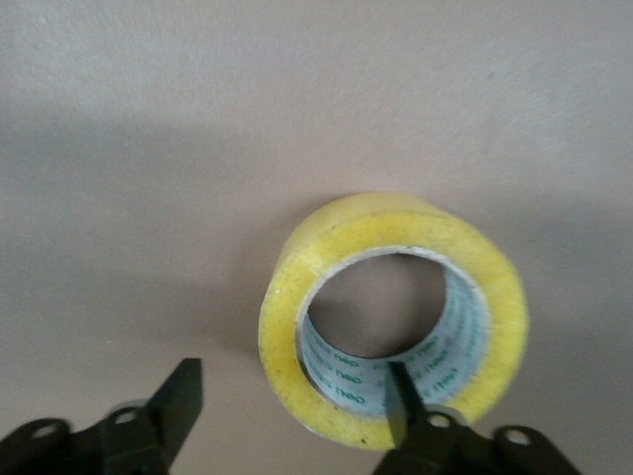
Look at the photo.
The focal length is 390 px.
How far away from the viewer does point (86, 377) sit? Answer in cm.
around 21.4 cm
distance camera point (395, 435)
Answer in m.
around 0.134 m
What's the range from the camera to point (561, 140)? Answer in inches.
around 7.1 in
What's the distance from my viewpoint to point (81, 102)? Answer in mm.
around 179 mm
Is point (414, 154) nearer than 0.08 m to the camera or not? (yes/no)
no
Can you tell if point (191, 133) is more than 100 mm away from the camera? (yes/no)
yes
